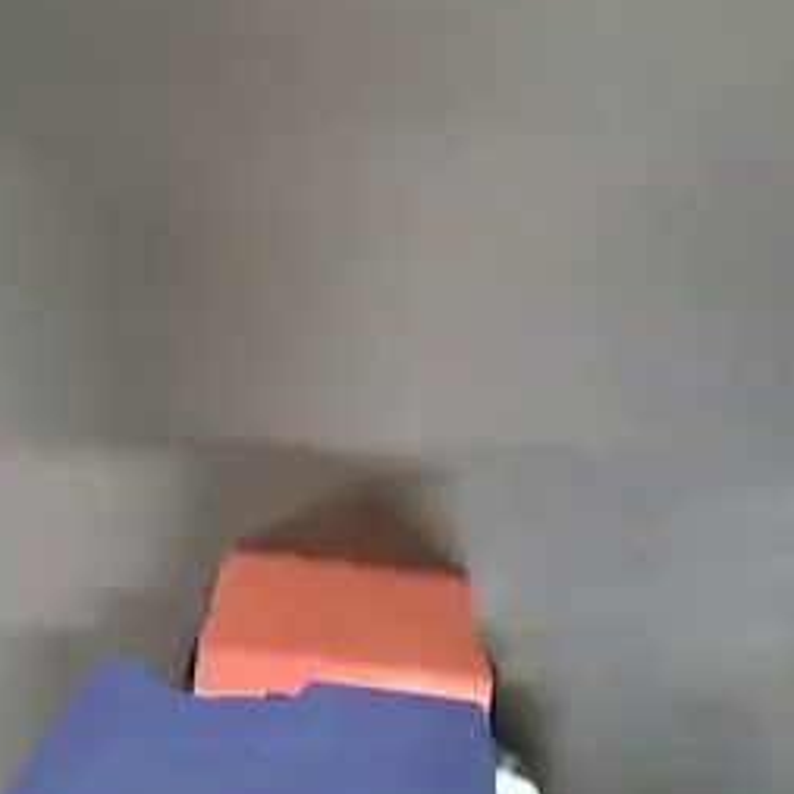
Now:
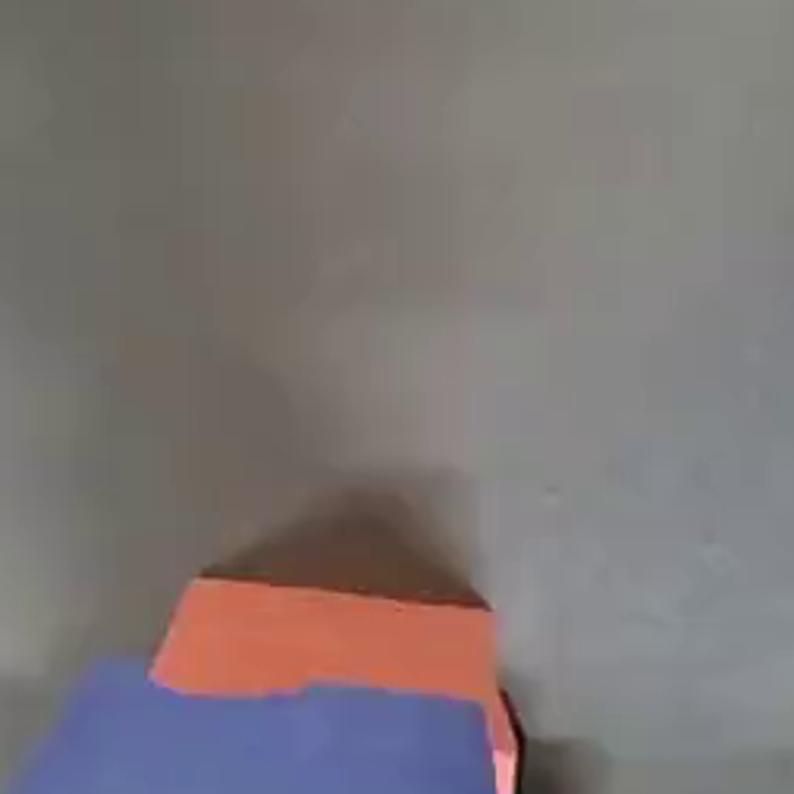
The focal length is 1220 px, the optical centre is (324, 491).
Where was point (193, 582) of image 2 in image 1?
[224, 553]
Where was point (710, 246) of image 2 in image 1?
[649, 276]
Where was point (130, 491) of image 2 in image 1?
[170, 477]
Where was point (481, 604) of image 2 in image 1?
[462, 572]
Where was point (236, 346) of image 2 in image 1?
[261, 357]
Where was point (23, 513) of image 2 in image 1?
[79, 496]
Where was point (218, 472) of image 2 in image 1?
[244, 461]
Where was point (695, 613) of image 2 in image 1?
[638, 576]
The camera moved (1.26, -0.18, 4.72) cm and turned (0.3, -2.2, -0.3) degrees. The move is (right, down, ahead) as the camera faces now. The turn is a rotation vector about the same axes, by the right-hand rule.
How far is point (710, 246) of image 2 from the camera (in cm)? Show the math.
Same point in image 1: (649, 276)
Lens distortion: small
Without the rotation = (649, 276) rotated by (-0.3, 2.2, 0.3) degrees = (701, 282)
Disparity in y = 282 - 246 = 36 px
Pixels from centre = 282 - 491 = -209 px
Depth = (focal length · move down - pixels from centre · move ahead) / disparity = (1220 · (-0.18) - (-209) · 4.72) / 36 = (-219.6 - (-986.48)) / 36 = 766.88 / 36 = 21.3 cm
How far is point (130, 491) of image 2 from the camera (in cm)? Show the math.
Same point in image 1: (170, 477)
Lens distortion: small
Without the rotation = (170, 477) rotated by (-0.3, 2.2, 0.3) degrees = (217, 483)
Disparity in x = 217 - 130 = 87 px
Pixels from centre = 217 - 324 = -107 px
Depth = (focal length · move right - pixels from centre · move ahead) / disparity = (1220 · 1.26 - (-107) · 4.72) / 87 = (1537.2 - (-505.04)) / 87 = 2042.24 / 87 = 23.5 cm
